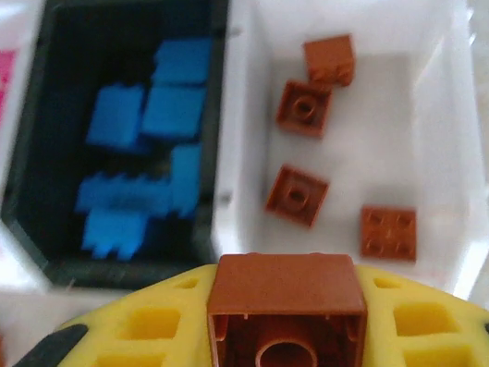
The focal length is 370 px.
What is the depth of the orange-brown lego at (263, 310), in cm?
7.0
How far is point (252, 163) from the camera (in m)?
0.20
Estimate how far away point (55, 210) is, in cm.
21.7
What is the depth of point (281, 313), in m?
0.07
